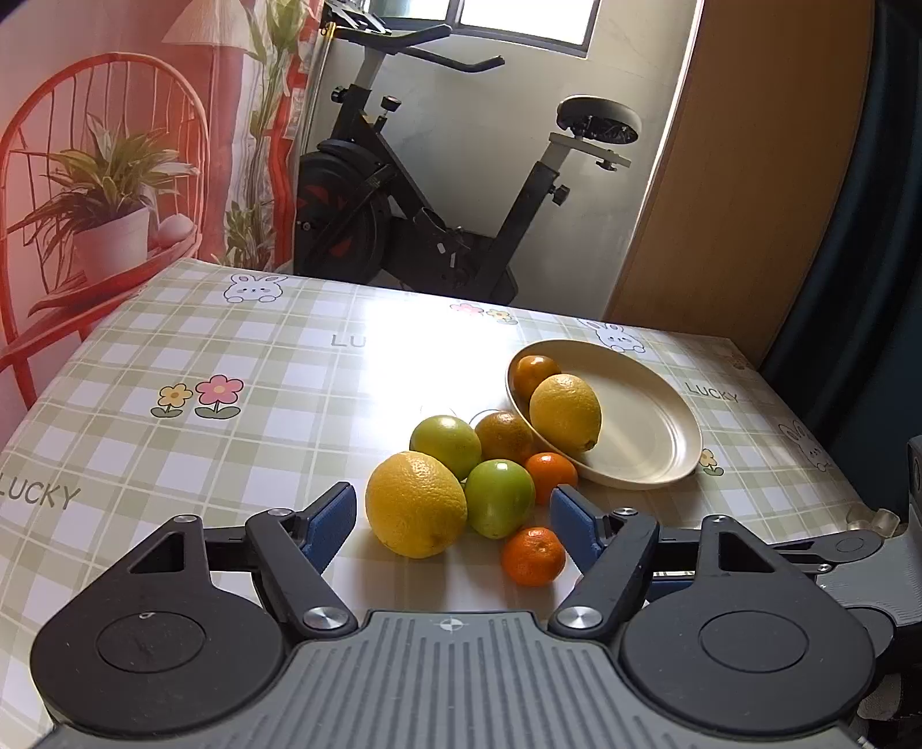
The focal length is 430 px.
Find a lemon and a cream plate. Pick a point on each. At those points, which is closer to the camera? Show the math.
Lemon: at (414, 500), depth ≈ 21.2 cm
Cream plate: at (648, 446), depth ≈ 35.2 cm
Comparison: 21.2 < 35.2
Answer: lemon
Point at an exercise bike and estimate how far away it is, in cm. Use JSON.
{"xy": [350, 235], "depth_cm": 115.7}
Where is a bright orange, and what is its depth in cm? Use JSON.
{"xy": [533, 555], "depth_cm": 22.3}
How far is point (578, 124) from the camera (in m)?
0.773
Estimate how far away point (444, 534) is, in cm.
21.4
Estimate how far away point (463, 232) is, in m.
1.057
